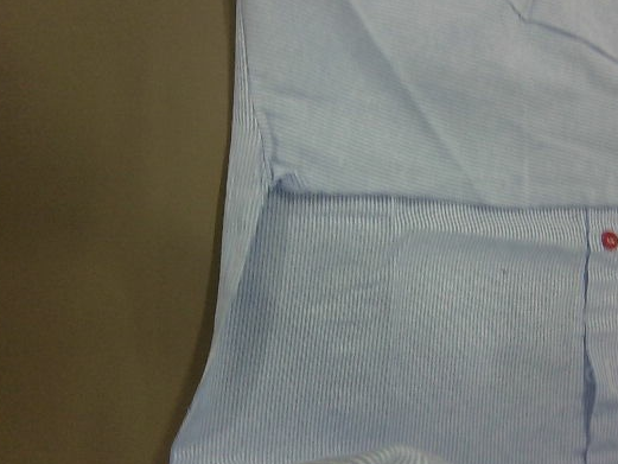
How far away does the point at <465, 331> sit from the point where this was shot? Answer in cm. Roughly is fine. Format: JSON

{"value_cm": 34}

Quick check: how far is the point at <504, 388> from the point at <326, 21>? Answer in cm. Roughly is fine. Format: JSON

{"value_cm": 25}

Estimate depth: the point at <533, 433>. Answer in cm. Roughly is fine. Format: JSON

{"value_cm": 35}

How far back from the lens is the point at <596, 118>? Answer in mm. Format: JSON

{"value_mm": 359}

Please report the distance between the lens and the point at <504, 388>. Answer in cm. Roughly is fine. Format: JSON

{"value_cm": 34}

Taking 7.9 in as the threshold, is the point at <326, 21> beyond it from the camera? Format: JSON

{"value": true}

